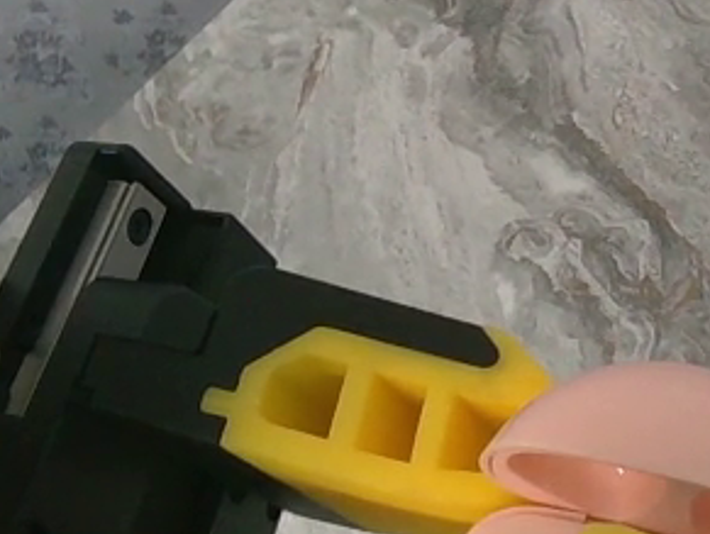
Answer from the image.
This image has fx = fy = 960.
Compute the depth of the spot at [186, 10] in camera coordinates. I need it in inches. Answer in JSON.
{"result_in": 27.6}
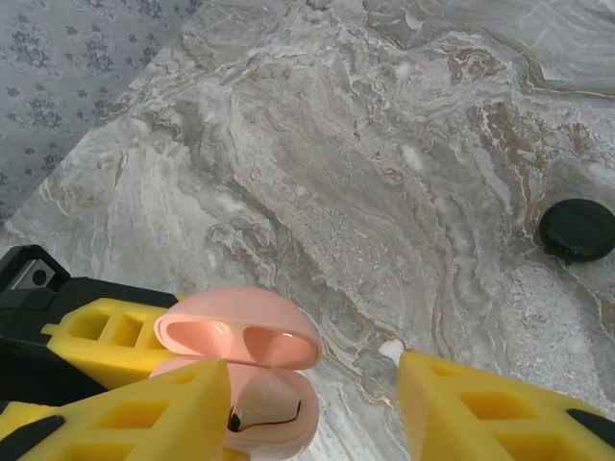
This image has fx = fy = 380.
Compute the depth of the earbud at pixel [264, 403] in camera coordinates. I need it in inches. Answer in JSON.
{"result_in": 3.9}
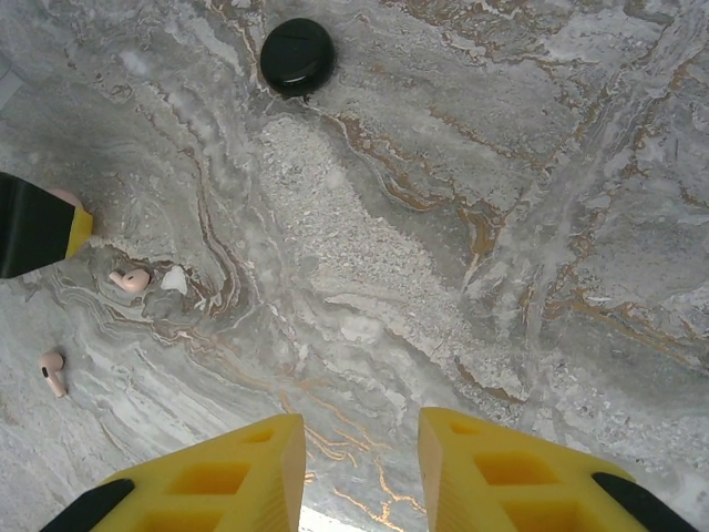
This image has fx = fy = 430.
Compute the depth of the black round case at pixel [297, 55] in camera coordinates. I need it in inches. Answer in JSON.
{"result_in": 10.5}
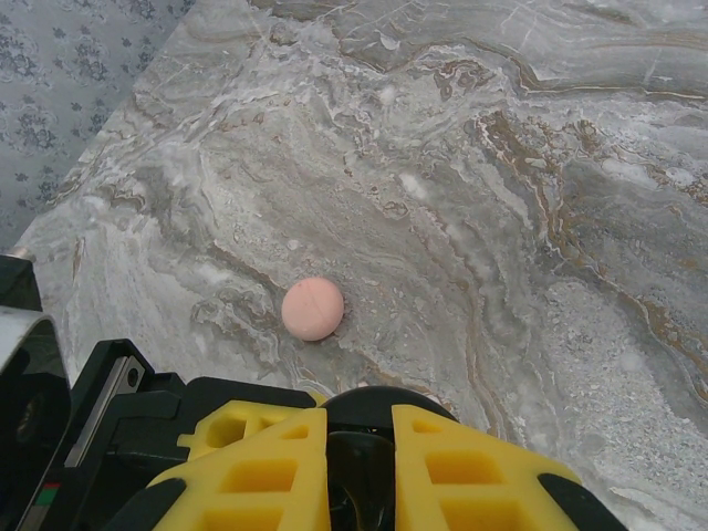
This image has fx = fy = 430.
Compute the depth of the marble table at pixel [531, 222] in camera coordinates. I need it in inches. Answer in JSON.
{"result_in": 12.4}
